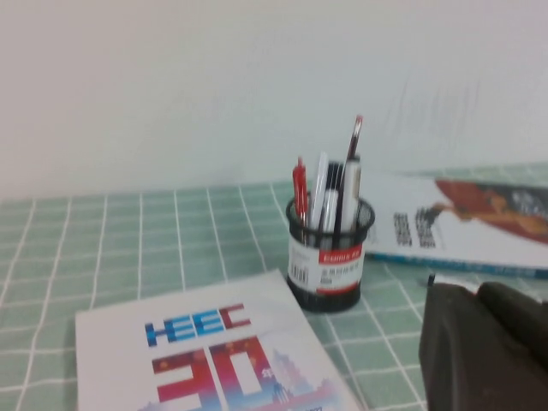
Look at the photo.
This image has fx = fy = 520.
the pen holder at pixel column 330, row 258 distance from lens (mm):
543
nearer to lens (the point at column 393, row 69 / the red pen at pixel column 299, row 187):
red pen at pixel column 299, row 187
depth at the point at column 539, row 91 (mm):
852
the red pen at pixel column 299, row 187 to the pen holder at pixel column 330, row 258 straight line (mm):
81
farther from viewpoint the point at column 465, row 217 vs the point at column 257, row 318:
point at column 465, row 217
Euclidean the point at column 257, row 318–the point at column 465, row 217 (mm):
367
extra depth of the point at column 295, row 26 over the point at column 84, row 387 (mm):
272
